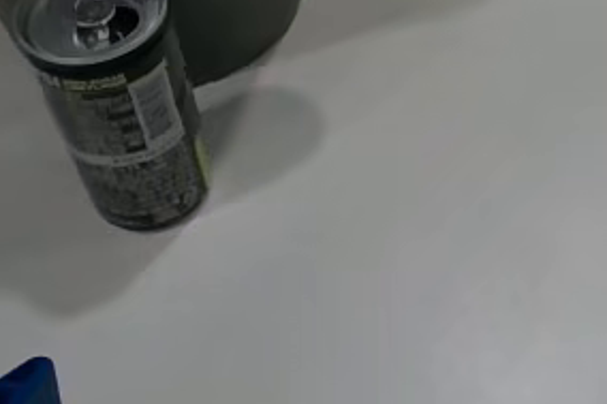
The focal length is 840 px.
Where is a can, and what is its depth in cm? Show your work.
Pixel: (107, 56)
Edge pixels: (57, 124), (183, 64)
Apparent span = √((183 − 57)² + (124 − 64)²) = 140 px
True span ≈ 4.9 cm
Distance = focal length × true span / apparent span = 840 × 4.9 / 140 = 29.4 cm
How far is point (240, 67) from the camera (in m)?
0.41
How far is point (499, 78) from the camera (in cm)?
40.8
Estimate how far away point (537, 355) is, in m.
0.32
